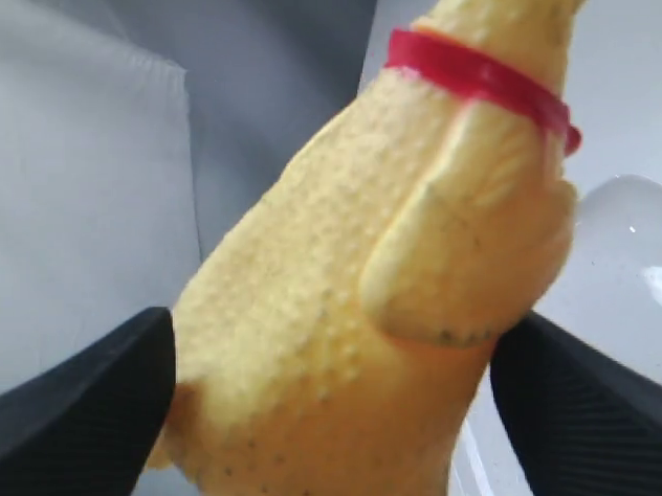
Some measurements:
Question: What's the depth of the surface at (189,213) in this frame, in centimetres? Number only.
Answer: 58.8

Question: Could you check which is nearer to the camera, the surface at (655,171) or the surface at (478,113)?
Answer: surface at (478,113)

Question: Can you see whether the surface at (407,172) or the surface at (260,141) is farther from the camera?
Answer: surface at (260,141)

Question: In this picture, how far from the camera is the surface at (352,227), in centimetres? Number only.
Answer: 9.4

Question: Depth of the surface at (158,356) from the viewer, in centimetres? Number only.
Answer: 10.9

